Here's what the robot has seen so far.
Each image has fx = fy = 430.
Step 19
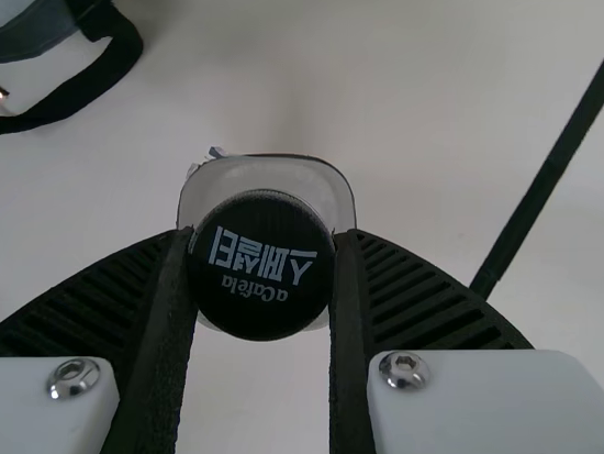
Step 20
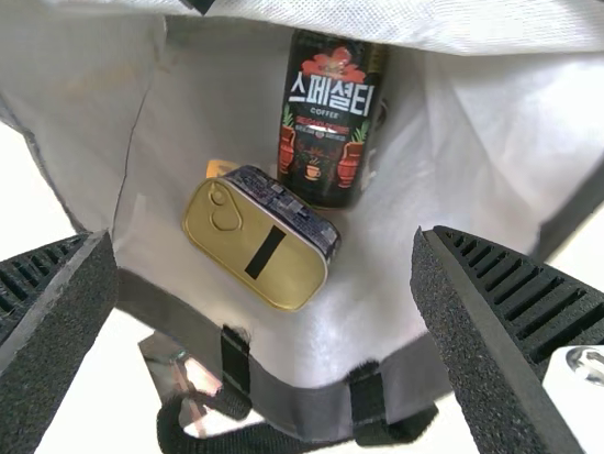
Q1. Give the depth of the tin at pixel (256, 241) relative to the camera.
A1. 27.9 cm

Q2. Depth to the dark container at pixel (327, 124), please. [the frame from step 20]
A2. 28.8 cm

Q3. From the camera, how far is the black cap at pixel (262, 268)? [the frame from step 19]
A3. 10.7 cm

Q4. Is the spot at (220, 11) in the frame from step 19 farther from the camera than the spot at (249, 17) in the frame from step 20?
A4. yep

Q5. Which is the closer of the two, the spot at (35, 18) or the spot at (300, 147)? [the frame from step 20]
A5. the spot at (35, 18)

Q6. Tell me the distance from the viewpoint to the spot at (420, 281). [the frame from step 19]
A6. 9.5 cm

